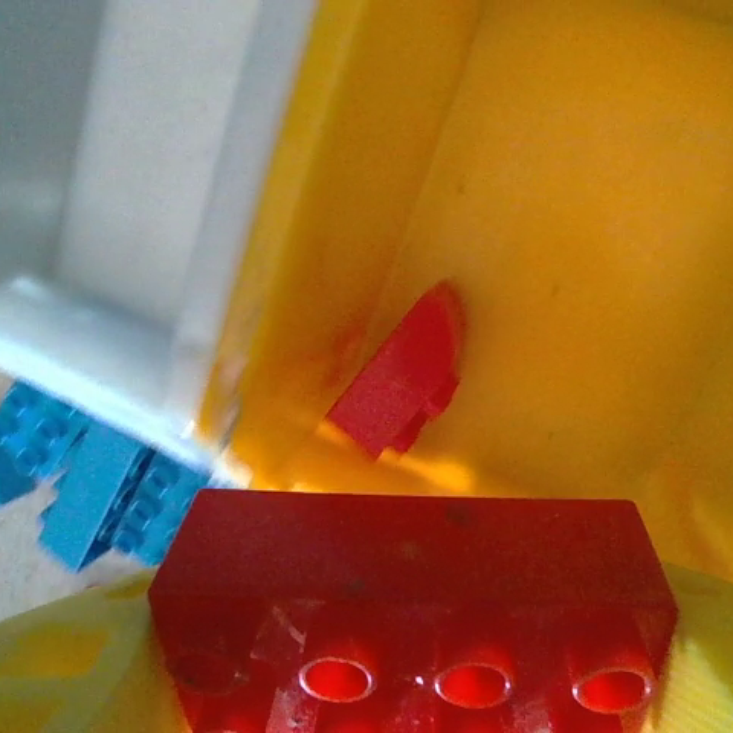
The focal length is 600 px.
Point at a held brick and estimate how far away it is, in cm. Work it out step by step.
Location: (410, 596)
Endpoints: (151, 611), (677, 611)
Size in the image = 677 - 151 = 526 px
True size ≈ 6.2 cm
Depth = focal length × true size / size in the image = 600 × 6.2 / 526 = 7.1 cm
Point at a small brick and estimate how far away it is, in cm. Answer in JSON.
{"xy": [399, 374], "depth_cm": 16.1}
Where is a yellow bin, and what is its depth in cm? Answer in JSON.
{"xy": [646, 229], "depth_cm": 16.8}
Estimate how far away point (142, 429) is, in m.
0.182
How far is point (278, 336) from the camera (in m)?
0.130
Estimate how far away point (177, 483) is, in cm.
20.7
